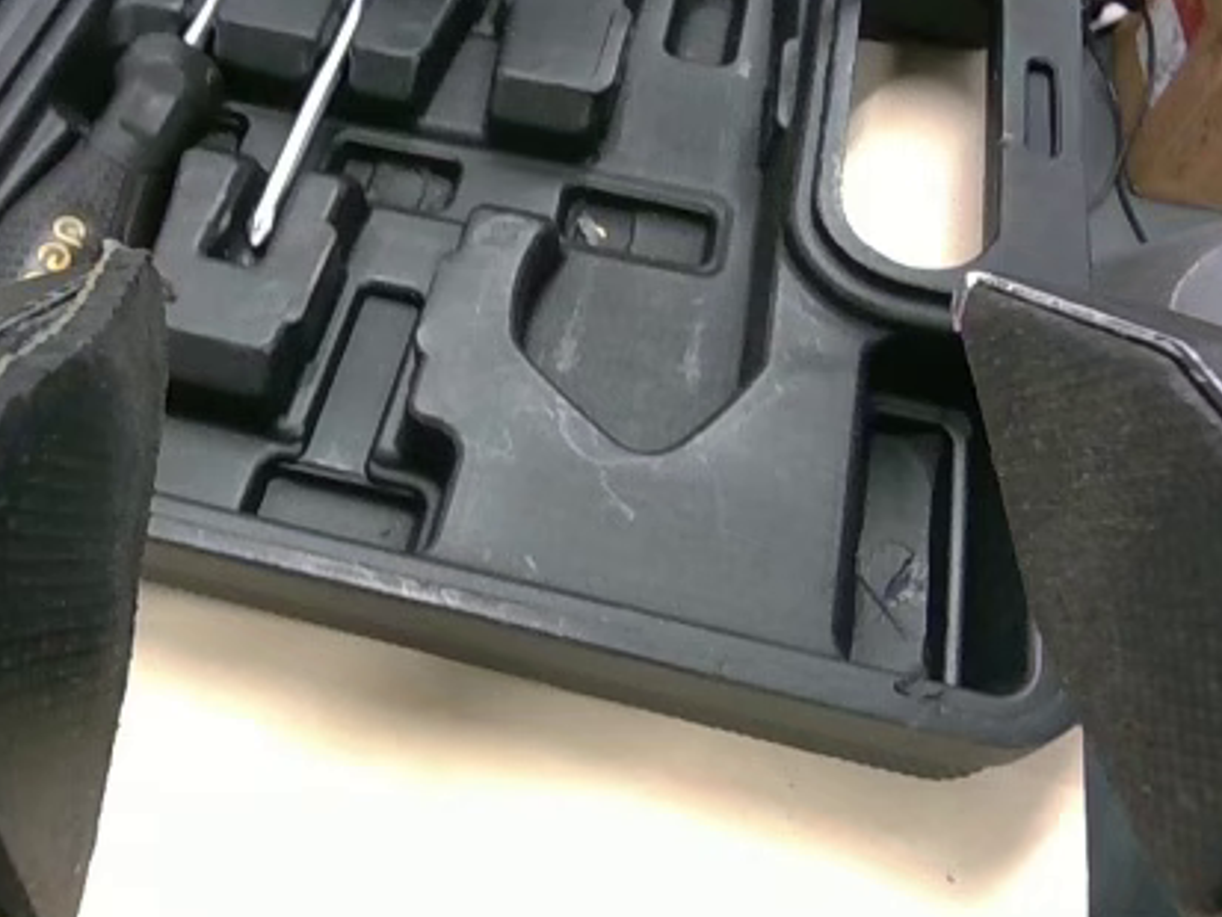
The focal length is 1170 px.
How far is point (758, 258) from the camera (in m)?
0.200
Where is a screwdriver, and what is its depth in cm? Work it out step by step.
Position in the image: (107, 193)
Edges: (125, 56), (210, 119)
Span in the image = √((210 - 125)² + (119 - 56)²) = 106 px
True span ≈ 1.9 cm
Depth = focal length × true span / span in the image = 1170 × 1.9 / 106 = 21.0 cm
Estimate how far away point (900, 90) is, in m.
0.237
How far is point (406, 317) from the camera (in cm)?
19.9
